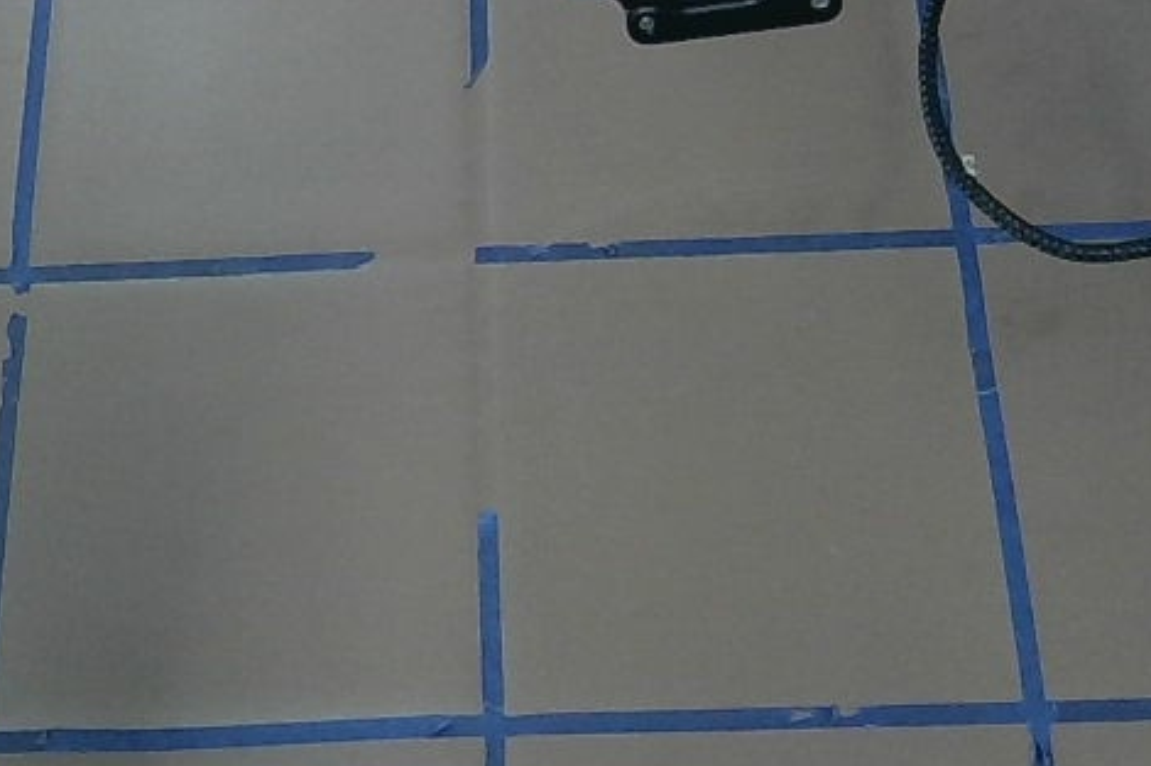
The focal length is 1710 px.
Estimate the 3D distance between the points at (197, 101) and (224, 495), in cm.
22.7
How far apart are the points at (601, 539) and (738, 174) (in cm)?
21.1
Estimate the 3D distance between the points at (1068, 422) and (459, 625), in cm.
31.2
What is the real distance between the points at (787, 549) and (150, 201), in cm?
37.3
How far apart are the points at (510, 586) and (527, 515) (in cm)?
3.7
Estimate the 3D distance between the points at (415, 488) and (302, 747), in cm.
13.4
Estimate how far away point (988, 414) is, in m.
0.835
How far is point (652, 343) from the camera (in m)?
0.861
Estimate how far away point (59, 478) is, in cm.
84.4
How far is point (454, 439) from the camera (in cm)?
84.4
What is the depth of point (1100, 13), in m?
0.922
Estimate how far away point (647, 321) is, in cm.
86.4
